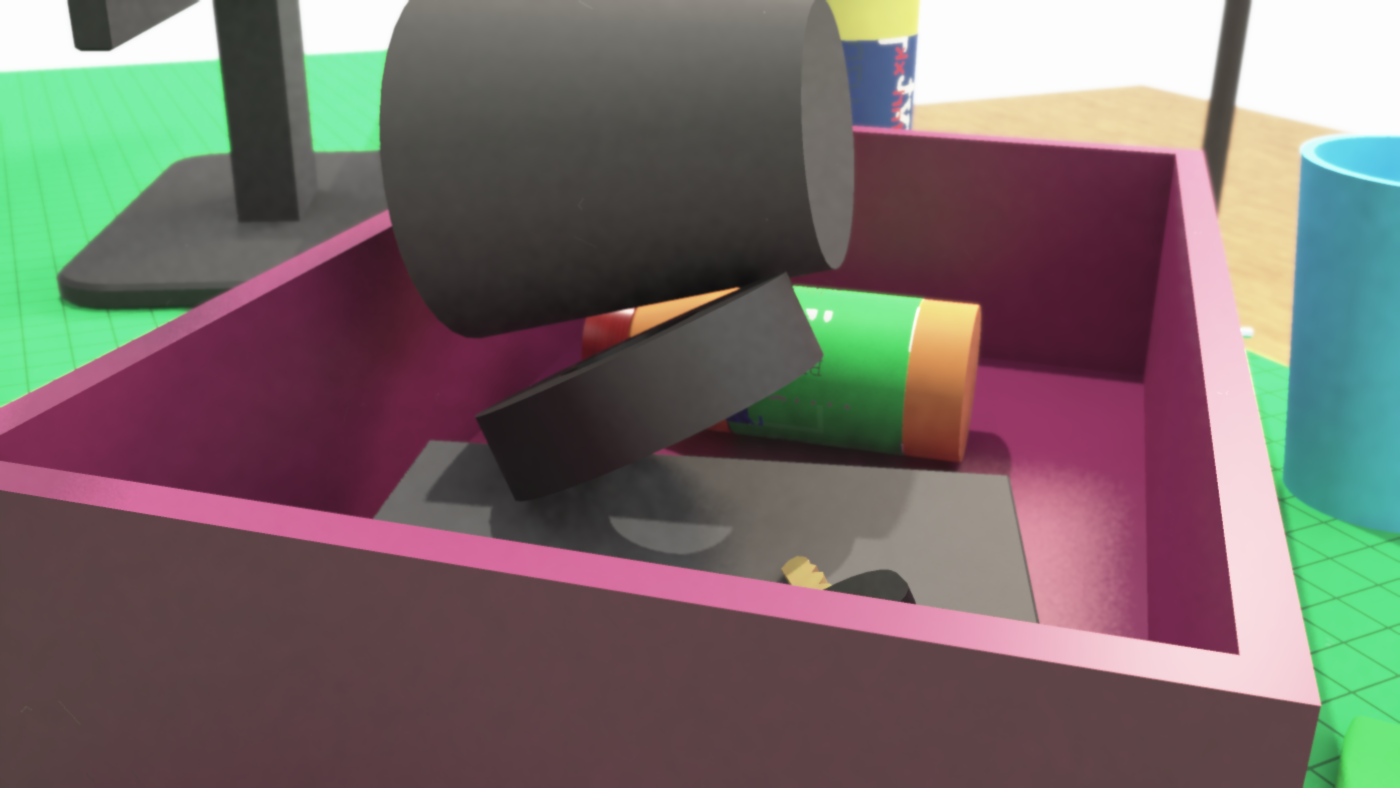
Q: Find the depth of the cup @ 611,152. Give it in millimeters. Answer in a sentence.
A: Its depth is about 283 mm.
Q: Find the depth of the spot at pixel 773,444. Give it in millimeters. Answer in a sentence.
A: Its depth is about 390 mm.
Q: Find the depth of the spot at pixel 915,120. Give it in millimeters. Answer in a sentence.
A: Its depth is about 5512 mm.
Q: Find the depth of the spot at pixel 749,111. Give it in millimeters. Answer in a sentence.
A: Its depth is about 278 mm.
Q: Find the depth of the spot at pixel 1375,368. Give it in millimeters. Answer in a sentence.
A: Its depth is about 336 mm.
